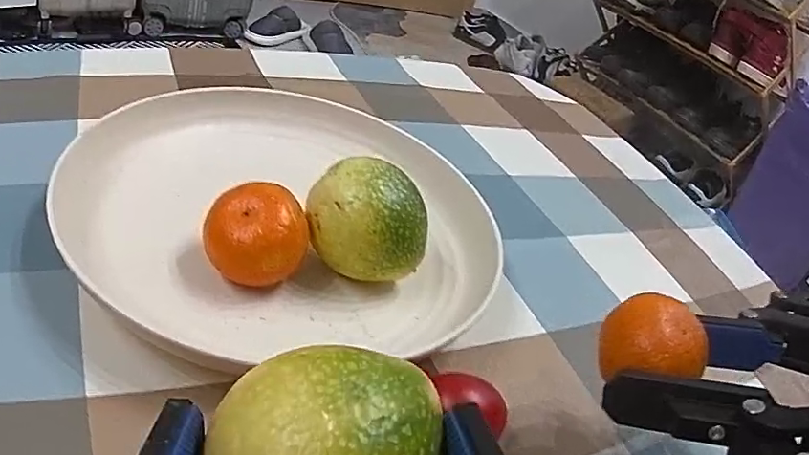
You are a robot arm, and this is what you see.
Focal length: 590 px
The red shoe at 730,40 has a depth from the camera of 117.1 cm.
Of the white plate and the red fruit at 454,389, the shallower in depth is the red fruit.
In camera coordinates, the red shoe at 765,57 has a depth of 108.9 cm.
